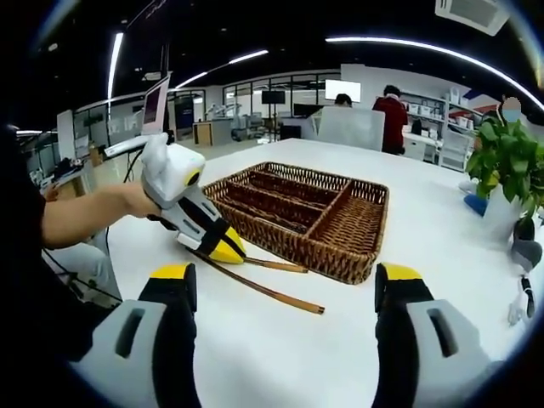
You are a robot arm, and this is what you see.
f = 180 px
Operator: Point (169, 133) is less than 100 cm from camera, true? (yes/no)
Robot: yes
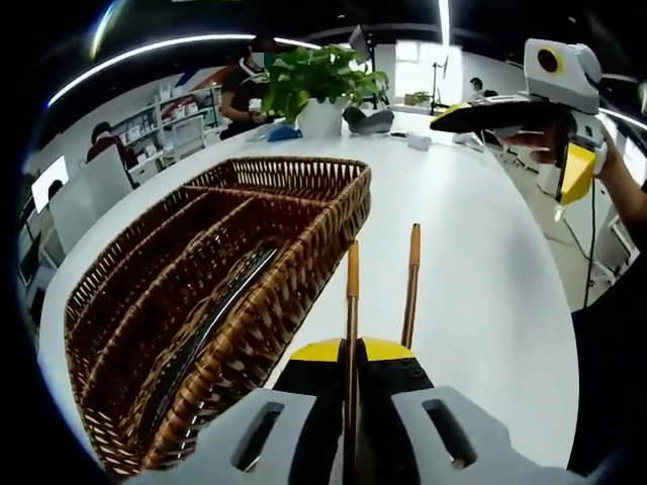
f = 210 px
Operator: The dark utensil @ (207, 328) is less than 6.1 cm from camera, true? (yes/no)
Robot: no
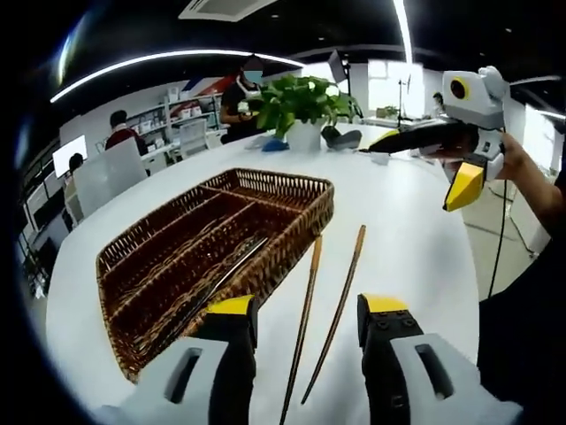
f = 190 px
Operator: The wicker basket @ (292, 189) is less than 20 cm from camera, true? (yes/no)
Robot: no
